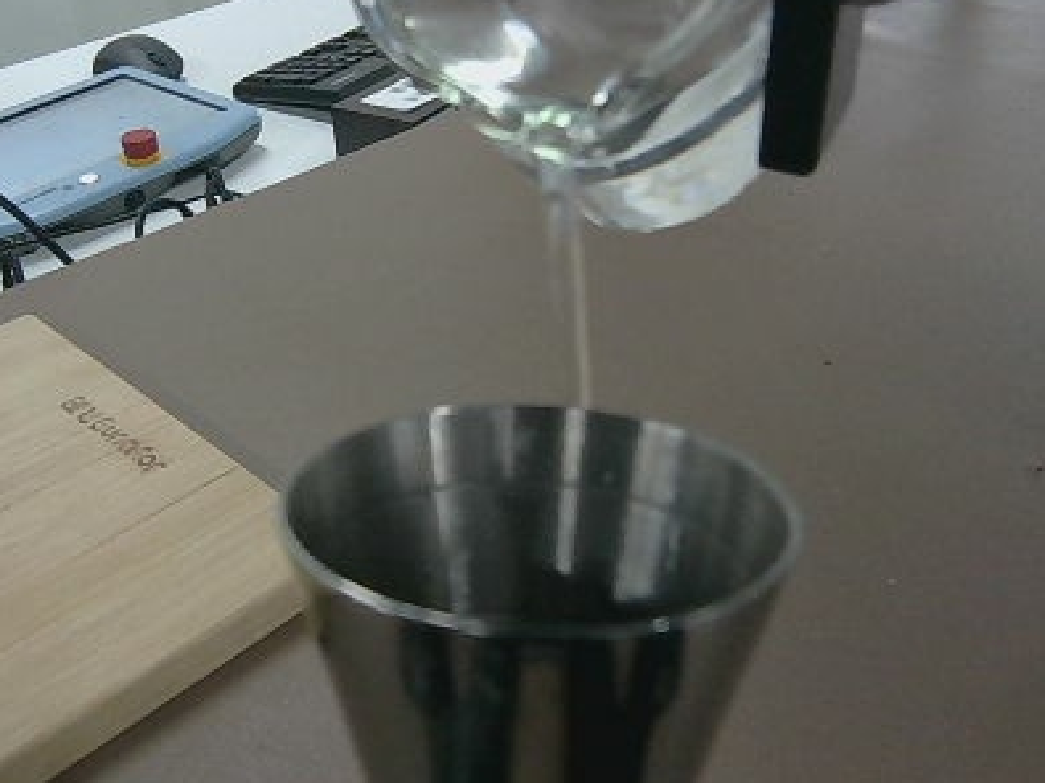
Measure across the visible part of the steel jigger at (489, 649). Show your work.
Real size ≈ 3.6 cm
Edges: (321, 649), (750, 649)
Apparent size = 750 - 321 = 429 px
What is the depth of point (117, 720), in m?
0.370
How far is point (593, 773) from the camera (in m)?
0.099
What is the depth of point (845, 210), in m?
0.643
